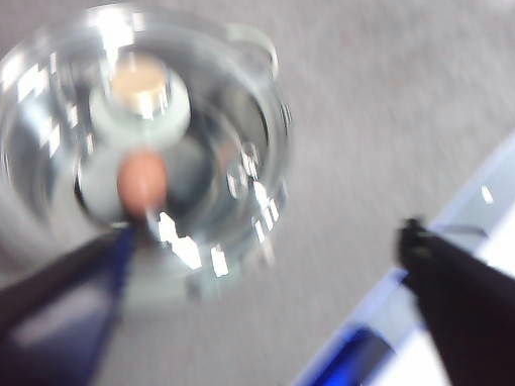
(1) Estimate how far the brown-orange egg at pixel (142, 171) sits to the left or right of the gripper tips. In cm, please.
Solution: Left 11.2 centimetres
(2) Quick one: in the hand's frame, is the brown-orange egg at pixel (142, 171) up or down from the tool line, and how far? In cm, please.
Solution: Down 9.7 centimetres
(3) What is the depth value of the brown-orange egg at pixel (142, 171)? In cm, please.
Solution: Around 41.6 centimetres
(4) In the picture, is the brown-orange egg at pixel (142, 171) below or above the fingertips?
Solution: Above
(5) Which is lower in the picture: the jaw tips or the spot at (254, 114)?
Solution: The jaw tips
